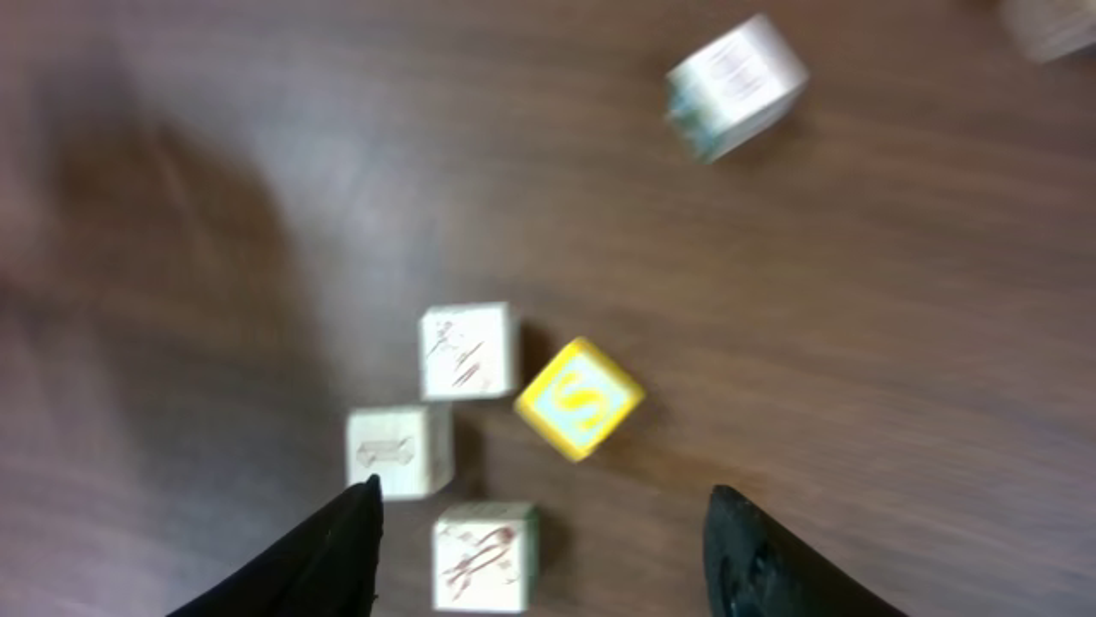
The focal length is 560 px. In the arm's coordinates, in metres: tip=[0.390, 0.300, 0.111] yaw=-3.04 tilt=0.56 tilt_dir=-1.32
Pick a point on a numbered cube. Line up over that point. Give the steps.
Numbered cube: pixel (579, 396)
Going straight down, the gripper lands at: (569, 448)
Error right in the image ≈ 0.003 m
Error up in the image ≈ 0.017 m
Image right, in the arm's axes = (cos(yaw), sin(yaw)) = (cos(-3.04), sin(-3.04)) = (-0.995, -0.101)
Image up, in the arm's axes = (-sin(yaw), cos(yaw)) = (0.101, -0.995)
Move = error right * image right + error up * image up = 0.003 * (-0.995, -0.101) + 0.017 * (0.101, -0.995) = (-0.001, -0.017) m
Goal = tip + move = (0.390, 0.300) + (-0.001, -0.017) = (0.389, 0.283) m
Distance to move = sqrt((-0.001)^2 + (-0.017)^2) = 0.017 m
Lined up to begin with (within 0.02 m)? 0.017 < 0.02, so yes
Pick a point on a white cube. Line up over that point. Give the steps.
White cube: pixel (398, 436)
Going straight down, the gripper lands at: (569, 448)
Error right in the image ≈ -0.059 m
Error up in the image ≈ 0.003 m
Image right, in the arm's axes = (cos(yaw), sin(yaw)) = (cos(-3.04), sin(-3.04)) = (-0.995, -0.101)
Image up, in the arm's axes = (-sin(yaw), cos(yaw)) = (0.101, -0.995)
Move = error right * image right + error up * image up = -0.059 * (-0.995, -0.101) + 0.003 * (0.101, -0.995) = (0.059, 0.003) m
Goal = tip + move = (0.390, 0.300) + (0.059, 0.003) = (0.449, 0.303) m
Distance to move = sqrt(0.059^2 + 0.003^2) = 0.059 m
Lined up to begin with (within 0.02 m)? 0.059 >= 0.02, so no
